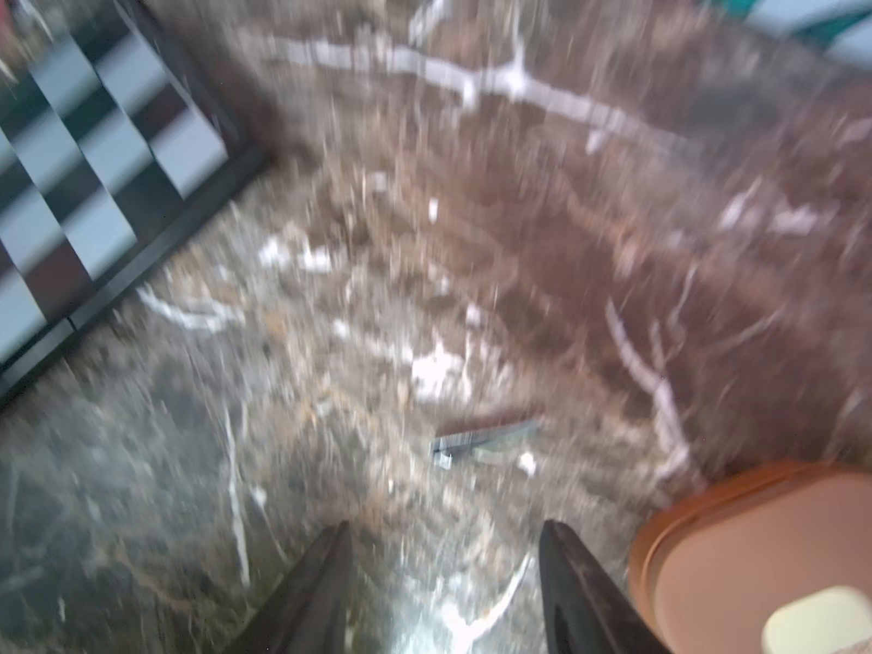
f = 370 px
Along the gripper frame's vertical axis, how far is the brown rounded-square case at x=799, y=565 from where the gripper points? Down 4.8 centimetres
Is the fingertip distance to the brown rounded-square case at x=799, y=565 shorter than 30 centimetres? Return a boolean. True
